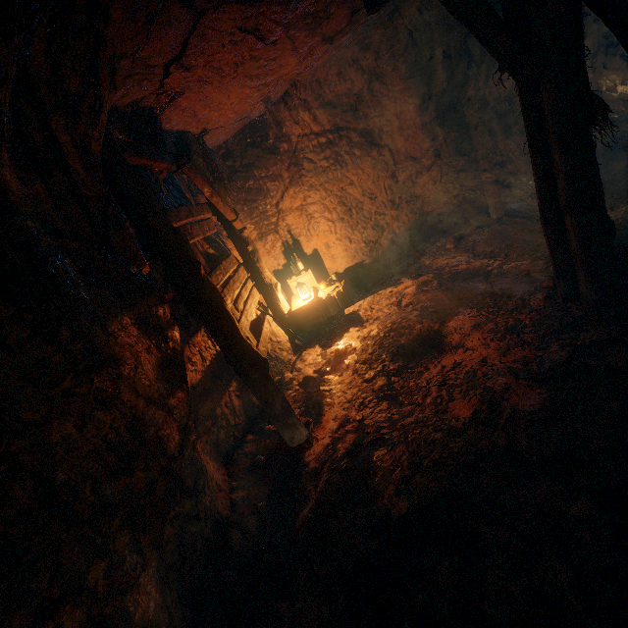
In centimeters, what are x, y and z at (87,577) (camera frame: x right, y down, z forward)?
(-146, 171, 203)

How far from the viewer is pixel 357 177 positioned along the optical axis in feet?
25.2

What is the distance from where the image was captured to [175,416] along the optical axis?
3.29 meters

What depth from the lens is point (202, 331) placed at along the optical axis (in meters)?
4.89

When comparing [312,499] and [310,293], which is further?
[310,293]

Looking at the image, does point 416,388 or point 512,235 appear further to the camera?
point 512,235

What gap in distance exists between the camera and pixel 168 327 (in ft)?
11.2

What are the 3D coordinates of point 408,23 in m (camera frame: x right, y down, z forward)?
(1.69, -5.19, 5.61)

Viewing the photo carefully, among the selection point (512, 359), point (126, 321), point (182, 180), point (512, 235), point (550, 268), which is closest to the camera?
point (126, 321)

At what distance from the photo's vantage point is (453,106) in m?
7.18

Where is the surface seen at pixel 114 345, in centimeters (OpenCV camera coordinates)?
(-165, 26, 260)

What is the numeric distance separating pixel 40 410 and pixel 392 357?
13.4 ft

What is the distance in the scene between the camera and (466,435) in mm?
3127

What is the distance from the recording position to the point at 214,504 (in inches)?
138

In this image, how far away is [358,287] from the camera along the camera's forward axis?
26.2ft

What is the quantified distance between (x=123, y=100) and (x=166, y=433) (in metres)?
3.79

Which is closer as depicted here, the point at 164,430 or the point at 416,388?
the point at 164,430

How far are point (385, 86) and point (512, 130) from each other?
10.4ft

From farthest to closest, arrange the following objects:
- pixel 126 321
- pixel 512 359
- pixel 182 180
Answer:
pixel 182 180
pixel 512 359
pixel 126 321

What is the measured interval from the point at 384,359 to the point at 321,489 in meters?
2.16

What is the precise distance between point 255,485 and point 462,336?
137 inches

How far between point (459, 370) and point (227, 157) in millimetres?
6922

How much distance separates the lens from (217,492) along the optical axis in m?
3.73
